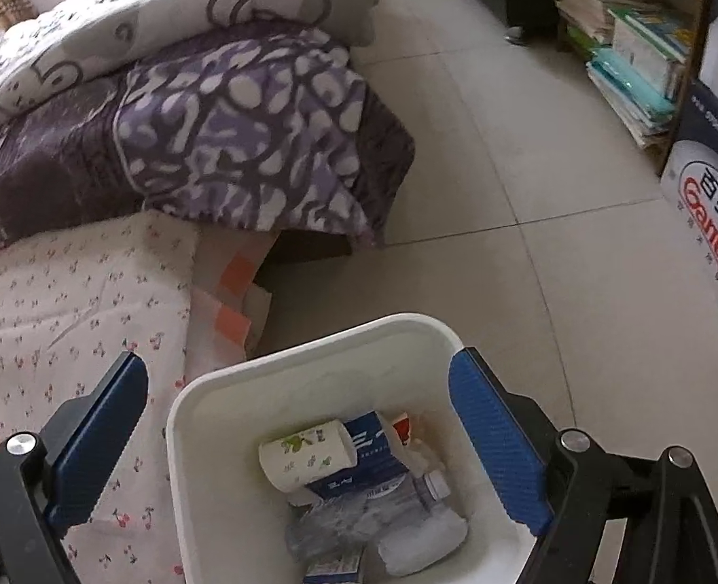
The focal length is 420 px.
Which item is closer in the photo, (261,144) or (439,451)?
(261,144)

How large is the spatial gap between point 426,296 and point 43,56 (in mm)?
698

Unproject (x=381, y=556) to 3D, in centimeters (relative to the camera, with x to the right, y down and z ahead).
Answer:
(3.4, 28.4, 38.7)

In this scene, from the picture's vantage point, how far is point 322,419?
1.294ft

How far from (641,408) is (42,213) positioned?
2.811 feet

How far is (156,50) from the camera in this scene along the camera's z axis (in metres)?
0.431

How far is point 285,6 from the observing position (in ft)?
1.324

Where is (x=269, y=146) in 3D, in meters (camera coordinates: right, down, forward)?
(-0.089, -0.147, 0.399)

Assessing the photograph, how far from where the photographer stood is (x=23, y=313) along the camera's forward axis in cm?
36.1

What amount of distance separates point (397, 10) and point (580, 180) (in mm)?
890

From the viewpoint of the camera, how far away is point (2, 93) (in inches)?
17.48

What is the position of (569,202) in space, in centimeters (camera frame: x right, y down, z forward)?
(36.6, -14.2, 64.5)

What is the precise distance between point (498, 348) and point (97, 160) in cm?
56.3

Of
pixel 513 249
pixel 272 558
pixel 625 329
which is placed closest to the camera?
pixel 272 558

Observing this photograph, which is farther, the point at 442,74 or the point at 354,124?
the point at 442,74

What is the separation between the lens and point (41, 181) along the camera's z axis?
0.409 meters

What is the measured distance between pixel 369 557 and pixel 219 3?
668 mm

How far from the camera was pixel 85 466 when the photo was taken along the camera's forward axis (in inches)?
2.72

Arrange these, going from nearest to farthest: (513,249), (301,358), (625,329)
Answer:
(301,358) → (625,329) → (513,249)

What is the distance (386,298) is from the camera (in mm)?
621

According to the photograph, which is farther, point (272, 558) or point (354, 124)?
point (354, 124)

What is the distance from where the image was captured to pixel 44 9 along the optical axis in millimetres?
1602

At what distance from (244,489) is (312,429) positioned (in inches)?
3.54
